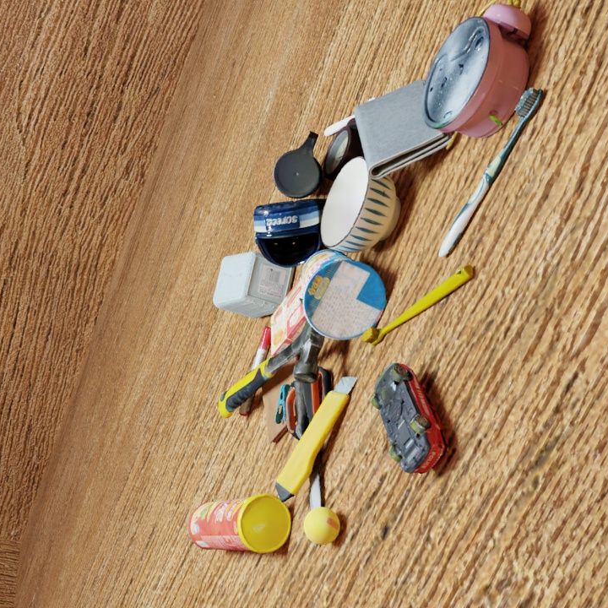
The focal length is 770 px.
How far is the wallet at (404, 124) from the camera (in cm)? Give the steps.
Edge pixels: (370, 172), (451, 134)
Physical size parallel to the image plane ≈ 10.5 cm
Size in pixels = √((451 - 370)² + (172 - 134)²) = 89 px
Depth = focal length · physical size / size in pixels = 770 · 10.5 / 89 = 90.8 cm
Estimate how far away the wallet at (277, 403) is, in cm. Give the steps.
Edge pixels: (290, 372), (270, 441)
Physical size parallel to the image plane ≈ 10.1 cm
Size in pixels = √((290 - 270)² + (441 - 372)²) = 72 px
Depth = focal length · physical size / size in pixels = 770 · 10.1 / 72 = 108.0 cm
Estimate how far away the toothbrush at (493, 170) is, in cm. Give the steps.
Edge pixels: (537, 88), (445, 256)
Physical size parallel to the image plane ≈ 19.0 cm
Size in pixels = √((537 - 445)² + (256 - 88)²) = 192 px
Depth = focal length · physical size / size in pixels = 770 · 19.0 / 192 = 76.2 cm
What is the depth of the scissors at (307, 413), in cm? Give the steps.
Edge pixels: (322, 367), (310, 509)
Physical size parallel to the image plane ≈ 17.4 cm
Size in pixels = √((322 - 310)² + (509 - 367)²) = 143 px
Depth = focal length · physical size / size in pixels = 770 · 17.4 / 143 = 93.7 cm
